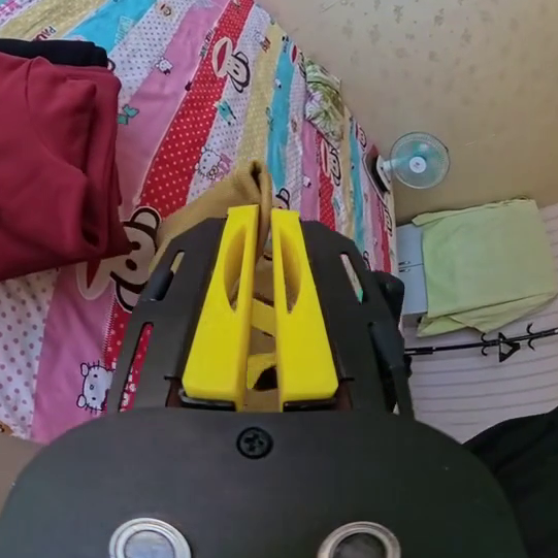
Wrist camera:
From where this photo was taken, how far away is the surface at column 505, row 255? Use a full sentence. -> The z-distance from the camera to the surface at column 505, row 255 is 198.1 cm.
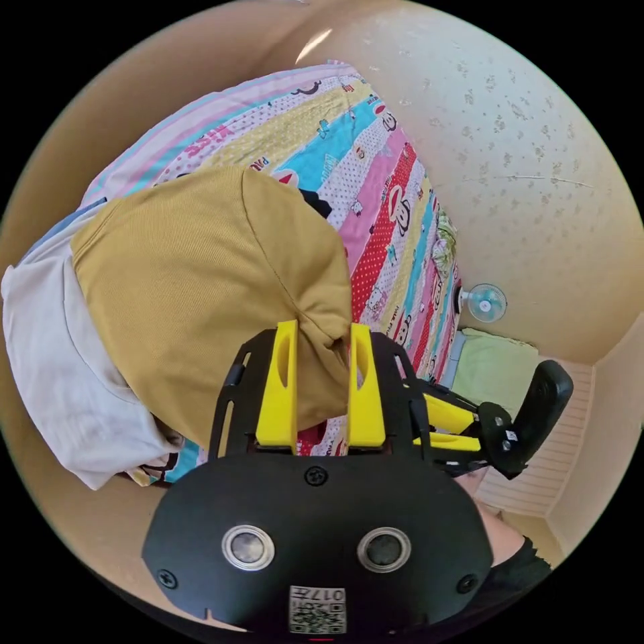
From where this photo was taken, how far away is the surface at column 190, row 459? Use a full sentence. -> The z-distance from the camera to the surface at column 190, row 459 is 27.8 cm.
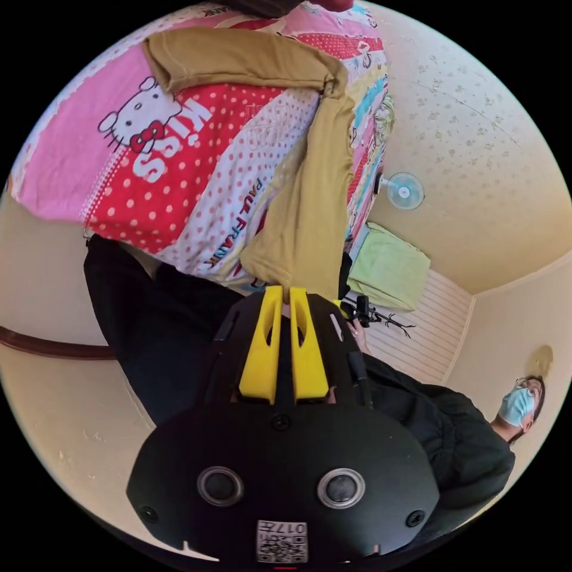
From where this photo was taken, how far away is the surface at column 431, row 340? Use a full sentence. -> The z-distance from the camera to the surface at column 431, row 340 is 209.7 cm.
